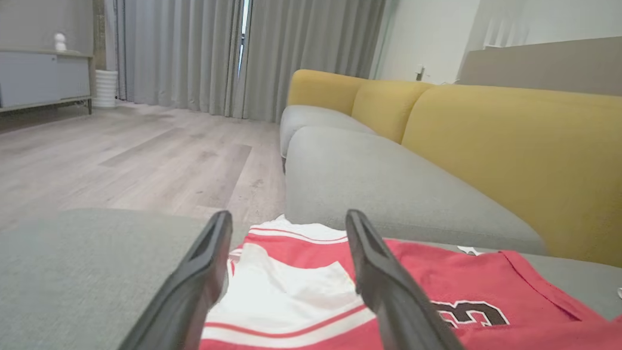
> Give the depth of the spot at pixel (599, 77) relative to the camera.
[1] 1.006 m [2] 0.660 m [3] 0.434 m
[1] 1.006 m
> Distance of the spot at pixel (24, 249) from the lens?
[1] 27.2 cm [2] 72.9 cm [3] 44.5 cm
[1] 27.2 cm
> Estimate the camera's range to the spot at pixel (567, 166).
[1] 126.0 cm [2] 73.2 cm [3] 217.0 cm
[2] 73.2 cm
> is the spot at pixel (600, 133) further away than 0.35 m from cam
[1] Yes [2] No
[1] Yes
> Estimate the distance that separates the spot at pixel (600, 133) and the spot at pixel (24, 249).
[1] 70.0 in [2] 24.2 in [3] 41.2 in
[3] 41.2 in
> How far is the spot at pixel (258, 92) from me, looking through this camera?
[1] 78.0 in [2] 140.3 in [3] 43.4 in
[2] 140.3 in
